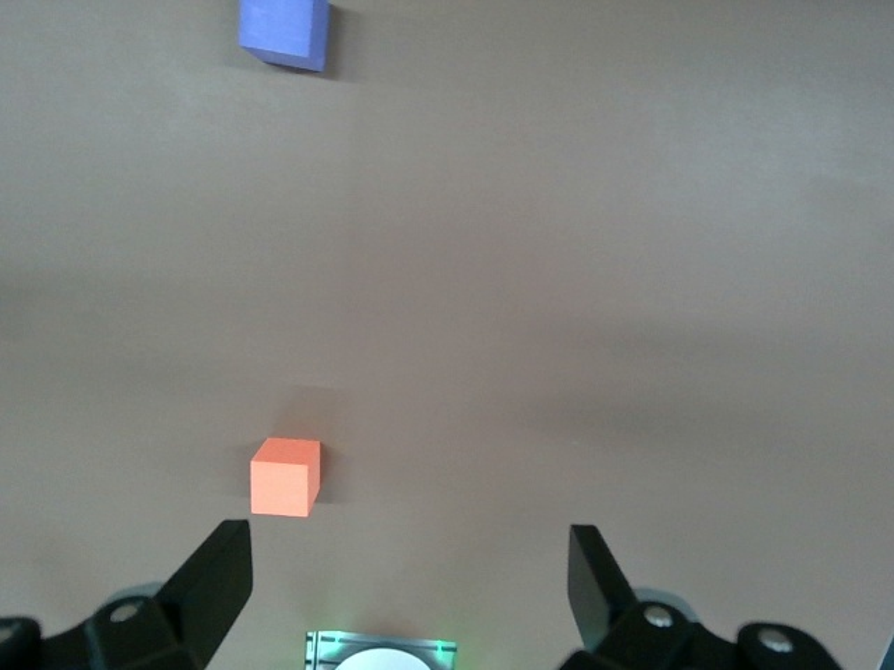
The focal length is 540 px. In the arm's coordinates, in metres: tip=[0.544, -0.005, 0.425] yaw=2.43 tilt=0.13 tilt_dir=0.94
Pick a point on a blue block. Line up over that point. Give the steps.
Blue block: at (281, 31)
Going straight down, the gripper lands at: (431, 294)
Error right in the picture ≈ -0.119 m
Error up in the picture ≈ 0.238 m
Picture right, in the arm's axes = (cos(yaw), sin(yaw)) = (cos(2.43), sin(2.43)) = (-0.757, 0.653)
Picture up, in the arm's axes = (-sin(yaw), cos(yaw)) = (-0.653, -0.757)
Move = error right × picture right + error up × picture up = -0.119 × (-0.757, 0.653) + 0.238 × (-0.653, -0.757) = (-0.065, -0.258) m
New position = tip + move = (0.544, -0.005) + (-0.065, -0.258) = (0.479, -0.263) m
Distance to move = √((-0.065)² + (-0.258)²) = 0.266 m
Lined up before moving (within 0.02 m)? 0.266 ≥ 0.02, so no
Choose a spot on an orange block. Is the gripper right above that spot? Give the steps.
Orange block: at (284, 464)
Going straight down, the gripper lands at: (431, 294)
Error right in the picture ≈ -0.158 m
Error up in the picture ≈ -0.168 m
Picture right, in the arm's axes = (cos(yaw), sin(yaw)) = (cos(2.43), sin(2.43)) = (-0.757, 0.653)
Picture up, in the arm's axes = (-sin(yaw), cos(yaw)) = (-0.653, -0.757)
Move = error right × picture right + error up × picture up = -0.158 × (-0.757, 0.653) + (-0.168) × (-0.653, -0.757) = (0.229, 0.024) m
New position = tip + move = (0.544, -0.005) + (0.229, 0.024) = (0.773, 0.019) m
Distance to move = √(0.229² + 0.024²) = 0.230 m
Lined up (within 0.02 m)? 0.230 ≥ 0.02, so no
